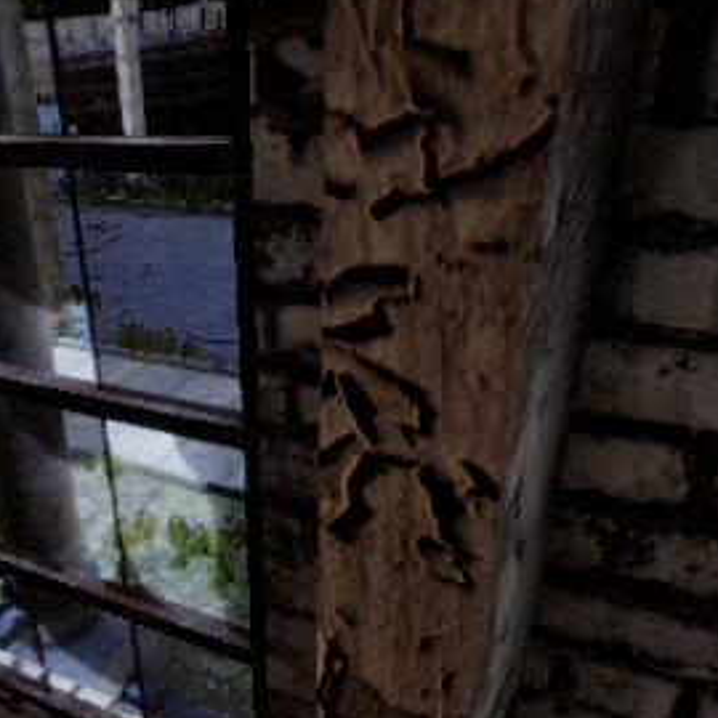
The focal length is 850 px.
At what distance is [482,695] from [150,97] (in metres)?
27.1

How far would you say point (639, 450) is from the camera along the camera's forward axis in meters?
2.56

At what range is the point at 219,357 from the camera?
13896 millimetres

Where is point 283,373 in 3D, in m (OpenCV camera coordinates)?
(-0.27, 0.06, 2.91)

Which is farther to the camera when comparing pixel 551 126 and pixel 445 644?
pixel 445 644

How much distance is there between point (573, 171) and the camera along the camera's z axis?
181cm

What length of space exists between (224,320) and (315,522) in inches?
499

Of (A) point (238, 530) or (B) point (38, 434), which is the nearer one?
(B) point (38, 434)

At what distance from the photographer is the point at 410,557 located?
1.97 m

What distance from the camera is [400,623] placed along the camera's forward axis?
2.05 meters

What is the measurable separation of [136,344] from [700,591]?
1239 centimetres

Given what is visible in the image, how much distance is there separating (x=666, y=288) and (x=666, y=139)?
1.14 ft

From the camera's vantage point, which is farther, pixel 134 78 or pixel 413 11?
pixel 134 78

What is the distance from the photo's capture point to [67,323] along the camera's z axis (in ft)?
47.8

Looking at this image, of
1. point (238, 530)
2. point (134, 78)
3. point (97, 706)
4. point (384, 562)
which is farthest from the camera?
point (134, 78)

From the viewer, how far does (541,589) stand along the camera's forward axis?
282 cm

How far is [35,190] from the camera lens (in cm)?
1413

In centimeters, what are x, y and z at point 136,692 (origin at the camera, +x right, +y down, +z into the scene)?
(-162, 247, 584)

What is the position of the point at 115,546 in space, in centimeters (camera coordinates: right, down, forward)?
(-265, 204, 885)

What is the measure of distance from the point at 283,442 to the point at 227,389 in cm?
991

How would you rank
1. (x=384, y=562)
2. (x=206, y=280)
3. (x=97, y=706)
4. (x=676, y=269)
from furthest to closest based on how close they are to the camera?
(x=206, y=280) → (x=97, y=706) → (x=676, y=269) → (x=384, y=562)

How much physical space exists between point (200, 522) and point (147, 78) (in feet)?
67.2

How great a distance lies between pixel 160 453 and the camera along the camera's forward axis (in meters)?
10.9
